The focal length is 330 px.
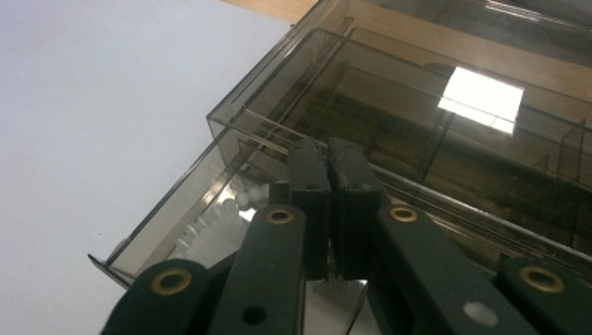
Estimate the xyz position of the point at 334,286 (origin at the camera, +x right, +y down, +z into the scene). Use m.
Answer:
(0.022, 0.069, 0.189)

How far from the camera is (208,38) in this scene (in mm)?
312

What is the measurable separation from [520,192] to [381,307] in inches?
7.73

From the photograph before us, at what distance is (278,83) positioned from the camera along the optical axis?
0.145 meters

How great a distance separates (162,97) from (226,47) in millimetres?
79

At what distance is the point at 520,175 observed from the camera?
222mm

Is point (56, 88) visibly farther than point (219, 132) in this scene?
Yes

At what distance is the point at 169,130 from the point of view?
0.252 metres

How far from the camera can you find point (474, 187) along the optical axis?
219mm

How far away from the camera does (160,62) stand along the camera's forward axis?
295 millimetres

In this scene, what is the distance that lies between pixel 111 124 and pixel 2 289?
0.127 meters

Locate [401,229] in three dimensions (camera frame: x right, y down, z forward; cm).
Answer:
(2.2, 1.3, 6.8)

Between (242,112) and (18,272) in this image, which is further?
(18,272)

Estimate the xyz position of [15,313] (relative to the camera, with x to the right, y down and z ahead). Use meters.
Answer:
(-0.158, 0.082, 0.183)

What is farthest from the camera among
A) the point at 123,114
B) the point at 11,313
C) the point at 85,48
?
the point at 85,48

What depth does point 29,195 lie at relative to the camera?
0.223 meters

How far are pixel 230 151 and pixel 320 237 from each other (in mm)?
70

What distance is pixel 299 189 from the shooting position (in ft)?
0.267

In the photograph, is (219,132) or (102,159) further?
(102,159)

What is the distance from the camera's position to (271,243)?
66 mm

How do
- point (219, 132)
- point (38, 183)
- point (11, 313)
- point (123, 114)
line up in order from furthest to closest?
point (123, 114) → point (38, 183) → point (11, 313) → point (219, 132)

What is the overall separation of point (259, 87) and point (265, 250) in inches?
3.38

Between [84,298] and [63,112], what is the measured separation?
15.7 centimetres
